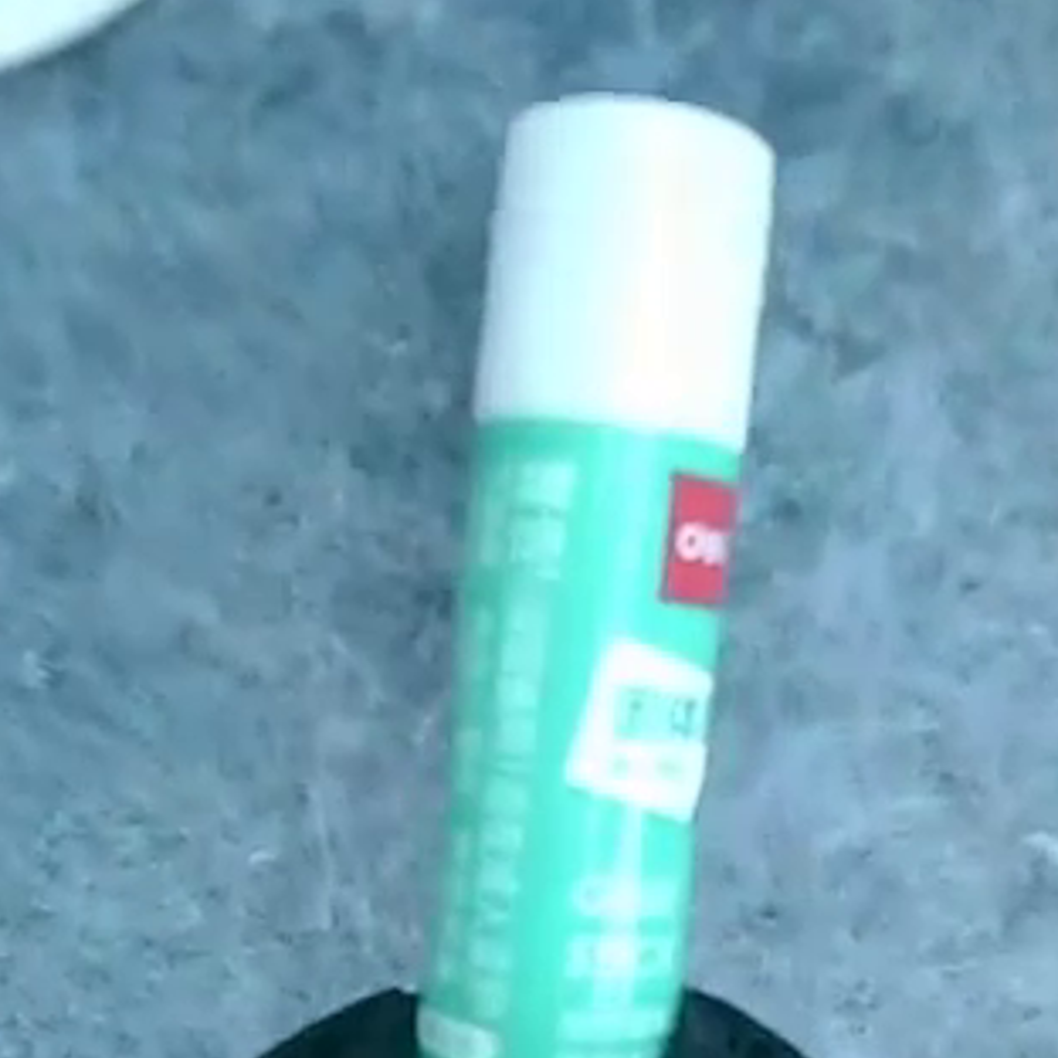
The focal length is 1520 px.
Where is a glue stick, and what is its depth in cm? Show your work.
Pixel: (632, 225)
Endpoints: (455, 674), (711, 701)
Apparent span = √((711 − 455)² + (701 − 674)²) = 257 px
True span ≈ 2.0 cm
Depth = focal length × true span ÷ apparent span = 1520 × 2.0 ÷ 257 = 11.8 cm
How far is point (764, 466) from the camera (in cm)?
14.1
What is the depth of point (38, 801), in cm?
16.7
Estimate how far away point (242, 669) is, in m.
0.156
